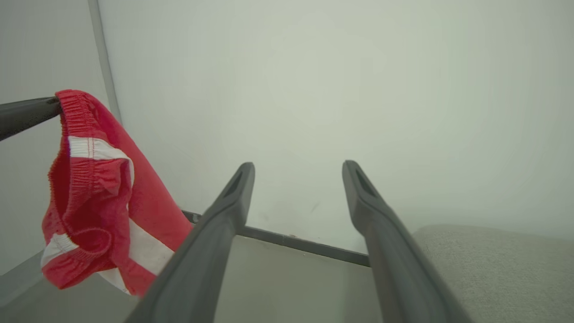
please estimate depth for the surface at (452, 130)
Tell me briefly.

Around 54 cm.

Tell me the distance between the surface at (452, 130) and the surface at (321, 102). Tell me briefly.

Close to 34 cm.

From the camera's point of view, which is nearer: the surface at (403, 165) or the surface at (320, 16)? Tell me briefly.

That would be the surface at (320, 16).

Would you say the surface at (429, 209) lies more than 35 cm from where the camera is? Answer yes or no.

Yes

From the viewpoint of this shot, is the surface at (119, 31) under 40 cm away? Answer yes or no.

No

